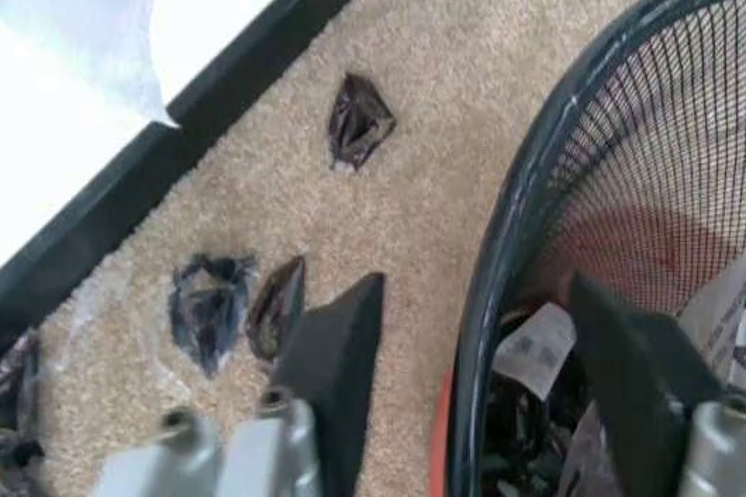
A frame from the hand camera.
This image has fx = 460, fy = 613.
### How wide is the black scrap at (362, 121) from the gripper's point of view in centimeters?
4.9

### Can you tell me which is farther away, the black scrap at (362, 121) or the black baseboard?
black scrap

